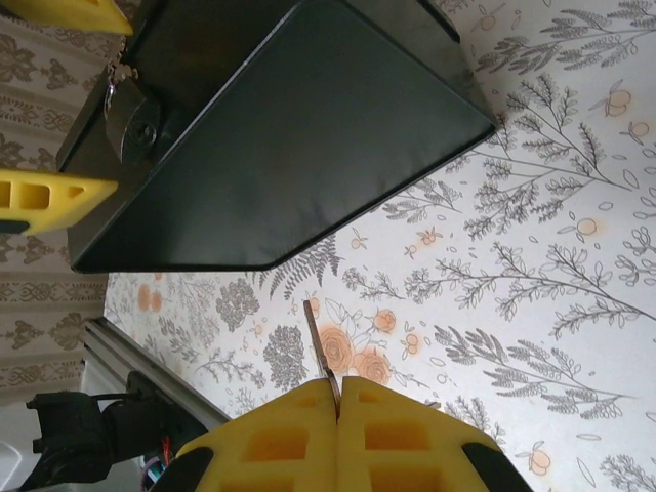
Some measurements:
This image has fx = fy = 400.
> Are the camera and the spot at pixel column 525, row 174 separated by more than 5.3 inches? True or false?
true
> quick check: the spot at pixel column 618, row 253 or the spot at pixel column 482, row 372 closer to cam?
the spot at pixel column 618, row 253
> Tell me the distance from the camera to the padlock seen at column 128, row 122.
6.7 inches
> Compute the depth difference, the spot at pixel column 226, row 359 minus the spot at pixel column 293, row 298.
2.5 inches
> Which would the camera see as farther away: the spot at pixel column 288, row 284 or the spot at pixel column 183, row 467?
the spot at pixel column 288, row 284
